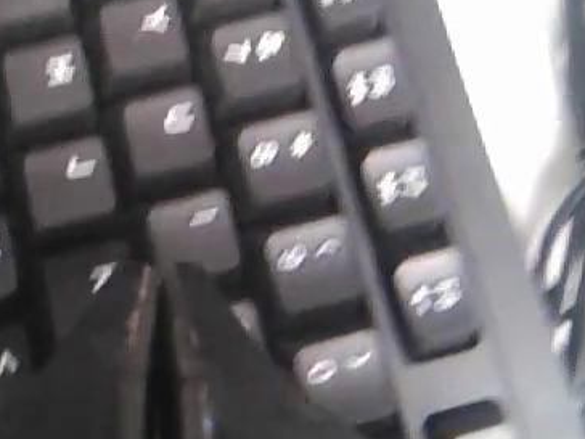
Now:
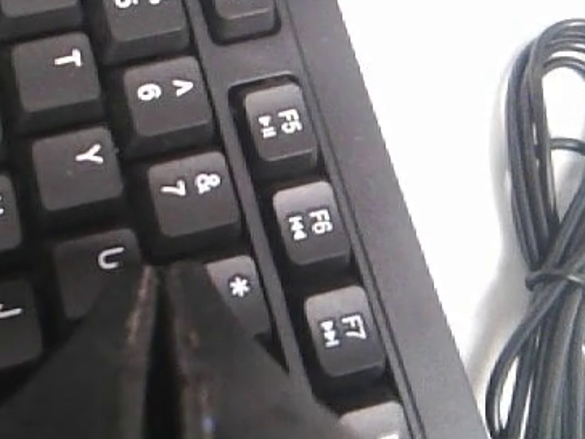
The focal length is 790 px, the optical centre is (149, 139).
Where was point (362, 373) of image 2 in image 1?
[420, 226]
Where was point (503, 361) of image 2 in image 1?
[554, 223]
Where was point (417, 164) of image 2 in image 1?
[470, 40]
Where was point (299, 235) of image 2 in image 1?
[360, 91]
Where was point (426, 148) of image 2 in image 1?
[480, 24]
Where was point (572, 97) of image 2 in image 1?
out of view
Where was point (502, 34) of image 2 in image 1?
out of view
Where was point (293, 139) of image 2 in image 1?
out of view
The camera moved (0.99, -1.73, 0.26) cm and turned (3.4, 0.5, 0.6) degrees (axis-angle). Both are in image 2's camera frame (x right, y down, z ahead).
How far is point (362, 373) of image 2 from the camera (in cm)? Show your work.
In image 1: (420, 226)
Lens distortion: small
Corrected for the turn = (420, 226) rotated by (-3.4, -0.5, -0.6) degrees = (416, 271)
Disparity in y = 271 - 373 = -102 px
Pixels from centre = 271 - 139 = 132 px
Depth = (focal length · move down - pixels from centre · move ahead) / disparity = (790 · (-1.73) - 132 · 0.26) / (-102) = (-1366.7 - 34.32) / (-102) = -1401.02 / (-102) = 13.7 cm
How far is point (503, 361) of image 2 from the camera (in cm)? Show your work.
In image 1: (554, 223)
Lens distortion: small
Corrected for the turn = (554, 223) rotated by (-3.4, -0.5, -0.6) degrees = (550, 266)
Disparity in y = 266 - 361 = -95 px
Pixels from centre = 266 - 139 = 127 px
Depth = (focal length · move down - pixels from centre · move ahead) / disparity = (790 · (-1.73) - 127 · 0.26) / (-95) = (-1366.7 - 33.02) / (-95) = -1399.72 / (-95) = 14.7 cm
